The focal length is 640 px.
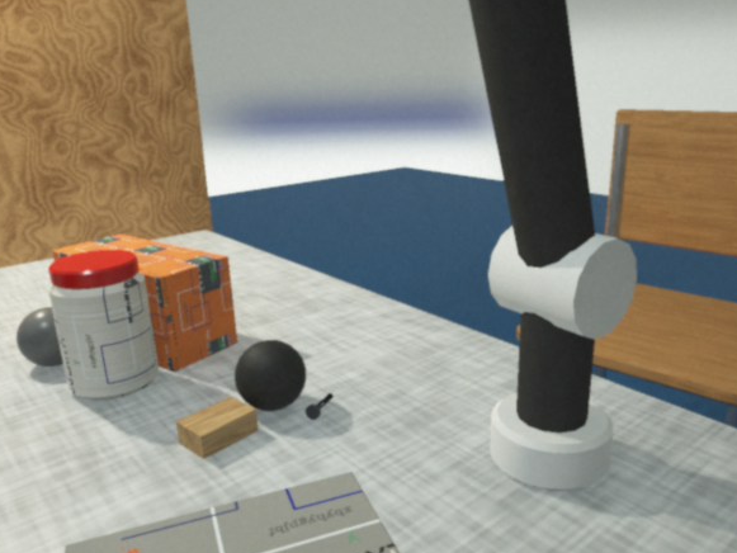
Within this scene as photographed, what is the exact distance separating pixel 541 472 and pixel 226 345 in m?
0.352

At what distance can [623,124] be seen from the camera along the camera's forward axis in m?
1.368

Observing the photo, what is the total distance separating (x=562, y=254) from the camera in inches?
14.42

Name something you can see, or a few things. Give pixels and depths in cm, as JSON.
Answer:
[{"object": "ball", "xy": [270, 376], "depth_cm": 48.9}, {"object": "block", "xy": [217, 426], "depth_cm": 46.3}, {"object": "jar", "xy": [103, 324], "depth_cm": 52.3}]

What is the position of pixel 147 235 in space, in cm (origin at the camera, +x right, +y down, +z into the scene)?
(-36.6, -6.8, 106.9)

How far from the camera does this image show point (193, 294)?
0.597 m

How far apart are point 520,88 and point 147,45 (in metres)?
0.842

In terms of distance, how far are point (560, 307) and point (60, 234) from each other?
85.1 cm

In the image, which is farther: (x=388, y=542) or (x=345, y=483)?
(x=345, y=483)

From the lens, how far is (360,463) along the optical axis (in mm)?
444

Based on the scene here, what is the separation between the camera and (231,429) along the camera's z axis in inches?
18.53

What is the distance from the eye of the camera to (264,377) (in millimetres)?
488

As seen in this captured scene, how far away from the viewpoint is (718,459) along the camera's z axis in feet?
1.414

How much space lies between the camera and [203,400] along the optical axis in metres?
0.541

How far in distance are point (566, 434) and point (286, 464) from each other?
0.633 ft

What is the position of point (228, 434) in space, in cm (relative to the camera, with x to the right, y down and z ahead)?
(-10.3, 11.6, 47.0)
